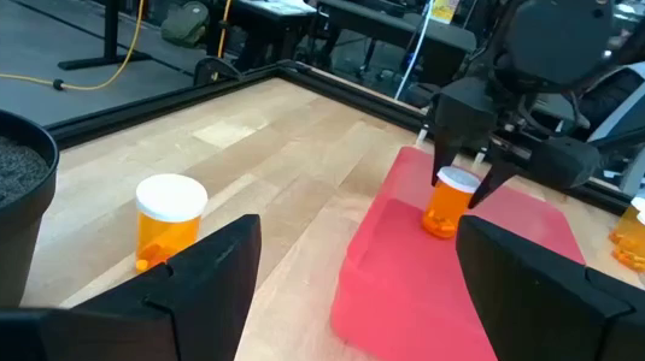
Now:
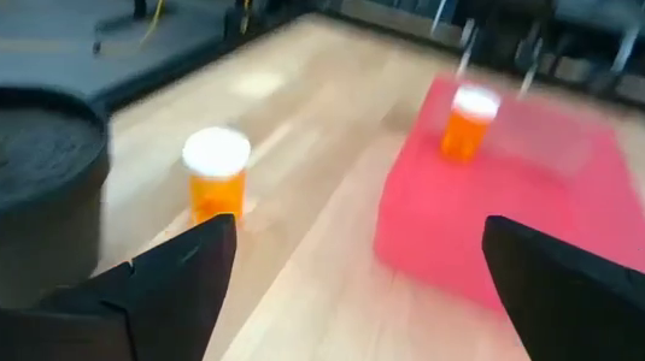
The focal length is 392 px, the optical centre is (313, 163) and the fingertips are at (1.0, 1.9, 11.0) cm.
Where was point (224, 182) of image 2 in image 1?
[177, 229]
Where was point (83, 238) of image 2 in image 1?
[11, 273]
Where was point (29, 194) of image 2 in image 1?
out of view
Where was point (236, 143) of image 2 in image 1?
[195, 189]
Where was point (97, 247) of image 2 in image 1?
[24, 285]
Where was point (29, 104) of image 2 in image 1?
out of view
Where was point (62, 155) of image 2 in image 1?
out of view
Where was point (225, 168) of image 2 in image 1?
[180, 214]
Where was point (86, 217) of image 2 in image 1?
[17, 249]
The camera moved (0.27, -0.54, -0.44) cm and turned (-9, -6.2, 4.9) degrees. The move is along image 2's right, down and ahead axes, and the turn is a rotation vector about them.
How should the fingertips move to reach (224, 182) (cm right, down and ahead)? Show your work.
Match in image 1: (177, 229)
Lens distortion: small
With the camera's turn undone = (177, 229) rotated by (9, 6.2, -4.9) degrees = (228, 175)
Shift in y = 175 - 182 = -7 px, too small to triangulate
Estimated depth ≈ 26.0 cm
Right of the camera = (x - centre x) × depth / focal length = (224 - 313) × 26.0 / 392 = -5.9 cm
Down from the camera = (y - centre y) × depth / focal length = (182 - 163) × 26.0 / 392 = 1.3 cm
Offset = (right, down, depth) - fingertips = (-5.9, 1.3, 26.0) - (1.0, 1.9, 11.0) = (-6.9, -0.6, 15.0) cm
Would the fingertips close on that exact spot? no
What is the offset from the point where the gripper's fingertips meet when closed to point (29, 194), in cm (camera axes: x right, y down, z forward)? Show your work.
Match in image 1: out of view, so can't triangulate
Estimated depth ≈ 19.2 cm
Right of the camera ≈ -14.1 cm
Down from the camera ≈ 1.6 cm
Offset = (right, down, depth) - fingertips = (-14.1, 1.6, 19.2) - (1.0, 1.9, 11.0) = (-15.1, -0.3, 8.2) cm
Would the fingertips close on that exact spot? no
